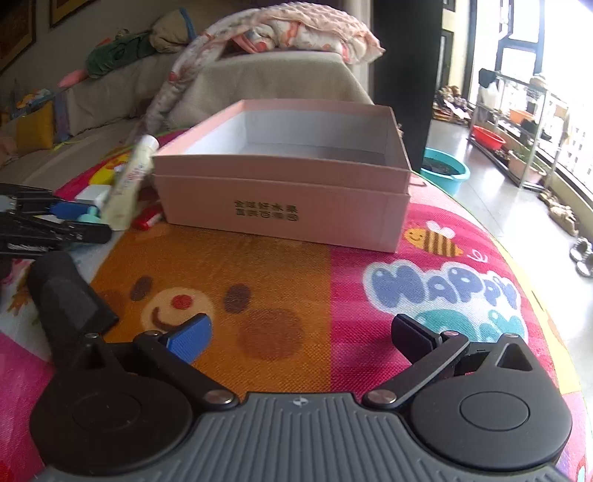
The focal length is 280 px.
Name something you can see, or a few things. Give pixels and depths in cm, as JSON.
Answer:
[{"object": "pink box", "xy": [282, 193], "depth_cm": 18.6}, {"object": "cartoon mat", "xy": [278, 282], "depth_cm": 18.3}]

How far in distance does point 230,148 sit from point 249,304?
228 millimetres

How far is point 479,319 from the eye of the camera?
154 mm

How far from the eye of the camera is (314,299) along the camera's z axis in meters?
0.172

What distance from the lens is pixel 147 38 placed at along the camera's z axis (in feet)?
2.438

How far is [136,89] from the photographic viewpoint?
0.888 m

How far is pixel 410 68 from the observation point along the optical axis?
760 mm

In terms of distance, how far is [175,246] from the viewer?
0.692 feet

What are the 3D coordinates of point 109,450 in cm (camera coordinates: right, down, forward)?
(-3.7, 3.8, 3.3)

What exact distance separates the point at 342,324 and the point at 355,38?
0.540m

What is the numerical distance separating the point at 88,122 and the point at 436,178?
1699 mm

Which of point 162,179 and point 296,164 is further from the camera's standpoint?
point 162,179

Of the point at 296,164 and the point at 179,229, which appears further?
the point at 179,229

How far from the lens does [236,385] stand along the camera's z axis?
0.425 feet

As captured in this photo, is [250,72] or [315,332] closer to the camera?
[315,332]

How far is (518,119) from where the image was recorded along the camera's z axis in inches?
55.79

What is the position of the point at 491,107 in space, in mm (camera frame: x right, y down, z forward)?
(1707, -1278, 1794)

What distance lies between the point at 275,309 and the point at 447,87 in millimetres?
3615
